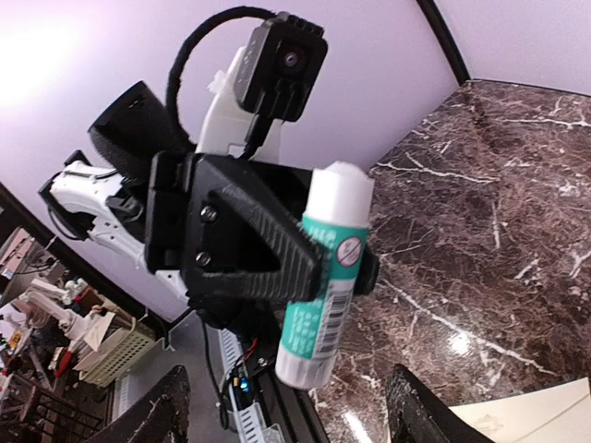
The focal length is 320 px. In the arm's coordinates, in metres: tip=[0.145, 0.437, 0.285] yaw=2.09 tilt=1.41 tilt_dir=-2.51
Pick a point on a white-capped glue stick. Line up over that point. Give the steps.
White-capped glue stick: at (335, 219)
Where the gripper would land: below the image
Error right in the image: about 0.035 m
Error up in the image: about 0.035 m
Image right, in the arm's axes = (cos(yaw), sin(yaw)) = (cos(2.09), sin(2.09)) = (-0.496, 0.868)
Image up, in the arm's axes = (-sin(yaw), cos(yaw)) = (-0.868, -0.496)
Move = error right * image right + error up * image up = 0.035 * (-0.496, 0.868) + 0.035 * (-0.868, -0.496) = (-0.048, 0.013) m
New position = tip + move = (0.145, 0.437) + (-0.048, 0.013) = (0.097, 0.450) m
Distance to move = sqrt((-0.048)^2 + 0.013^2) = 0.050 m
Already lined up (within 0.02 m)? 0.050 >= 0.02, so no
